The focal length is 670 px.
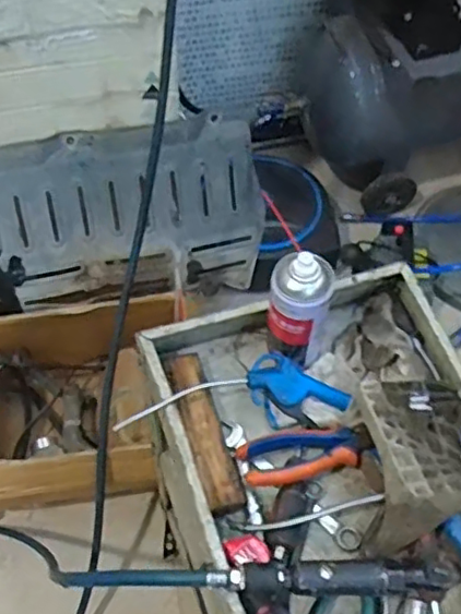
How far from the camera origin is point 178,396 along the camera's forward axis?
0.744m

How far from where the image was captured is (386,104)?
1575 millimetres

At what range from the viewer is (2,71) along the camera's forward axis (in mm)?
1185

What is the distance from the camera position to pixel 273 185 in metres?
1.859

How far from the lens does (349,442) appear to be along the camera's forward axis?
0.741 metres

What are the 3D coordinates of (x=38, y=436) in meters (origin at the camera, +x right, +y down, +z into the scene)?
(-0.422, 0.286, 1.446)

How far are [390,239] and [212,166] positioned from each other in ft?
1.603

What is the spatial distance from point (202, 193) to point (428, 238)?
730 mm

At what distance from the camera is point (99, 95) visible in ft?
4.108

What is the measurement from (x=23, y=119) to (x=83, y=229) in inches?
9.69

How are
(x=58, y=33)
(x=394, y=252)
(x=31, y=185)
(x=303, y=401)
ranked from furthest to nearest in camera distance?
(x=394, y=252) > (x=31, y=185) > (x=58, y=33) > (x=303, y=401)

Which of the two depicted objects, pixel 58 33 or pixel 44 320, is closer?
pixel 58 33

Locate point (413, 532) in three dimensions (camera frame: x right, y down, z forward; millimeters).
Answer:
(178, 221, 659)

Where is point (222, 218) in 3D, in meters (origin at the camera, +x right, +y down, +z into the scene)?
(-0.019, -0.191, 1.477)

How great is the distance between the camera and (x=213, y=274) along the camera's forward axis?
1506mm

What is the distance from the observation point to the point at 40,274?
139.9cm

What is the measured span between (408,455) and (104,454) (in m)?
0.674

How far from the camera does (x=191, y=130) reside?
4.450ft

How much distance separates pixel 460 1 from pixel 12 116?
89.6cm

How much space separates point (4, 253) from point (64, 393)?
332 mm

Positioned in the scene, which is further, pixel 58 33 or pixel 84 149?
pixel 84 149

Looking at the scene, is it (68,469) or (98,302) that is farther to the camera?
(98,302)

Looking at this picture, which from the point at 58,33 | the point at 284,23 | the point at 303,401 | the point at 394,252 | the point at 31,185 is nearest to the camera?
the point at 303,401
